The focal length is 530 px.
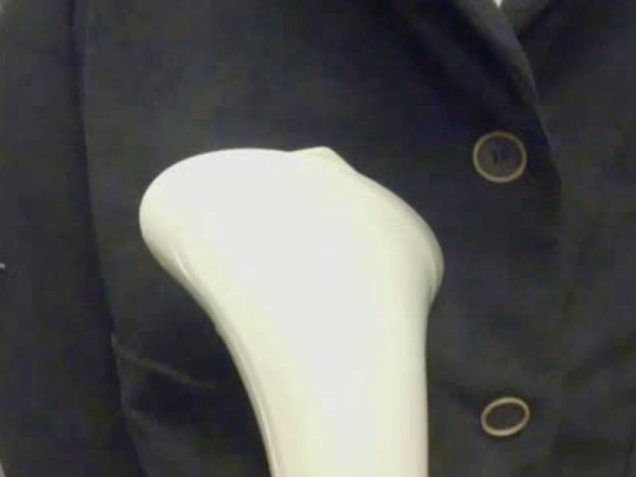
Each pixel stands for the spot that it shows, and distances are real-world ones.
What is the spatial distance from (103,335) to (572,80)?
0.761ft

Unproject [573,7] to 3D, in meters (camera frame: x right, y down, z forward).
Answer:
(0.109, -0.119, 0.194)

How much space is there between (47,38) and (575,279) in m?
0.26

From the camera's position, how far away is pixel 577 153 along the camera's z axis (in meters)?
0.21

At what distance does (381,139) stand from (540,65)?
8.0 centimetres

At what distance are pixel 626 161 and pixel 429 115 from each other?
0.10 meters

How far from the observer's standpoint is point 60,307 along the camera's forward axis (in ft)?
0.65

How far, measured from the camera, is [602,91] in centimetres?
20.3

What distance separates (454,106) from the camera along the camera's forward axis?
0.20 meters

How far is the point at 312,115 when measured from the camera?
0.19 metres

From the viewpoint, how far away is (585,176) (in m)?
0.21

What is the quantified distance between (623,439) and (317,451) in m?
0.21

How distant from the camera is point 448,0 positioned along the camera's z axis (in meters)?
0.17

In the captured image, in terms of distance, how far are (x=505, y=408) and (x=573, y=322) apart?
5.3 centimetres

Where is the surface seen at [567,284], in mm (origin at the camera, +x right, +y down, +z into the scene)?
(108, 22, 213)

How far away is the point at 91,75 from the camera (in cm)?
18.7

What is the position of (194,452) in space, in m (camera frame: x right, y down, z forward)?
(-0.052, 0.098, 0.196)

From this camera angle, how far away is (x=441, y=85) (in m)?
0.19
